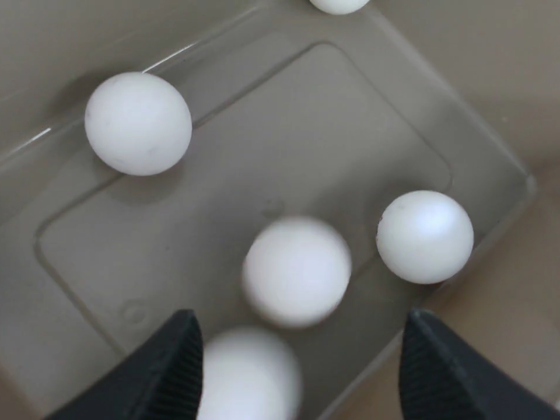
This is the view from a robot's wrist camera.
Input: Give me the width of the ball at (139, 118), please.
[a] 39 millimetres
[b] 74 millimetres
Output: [a] 39 millimetres
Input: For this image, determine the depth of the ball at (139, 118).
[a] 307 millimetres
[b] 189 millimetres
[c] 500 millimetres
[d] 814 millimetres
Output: [b] 189 millimetres
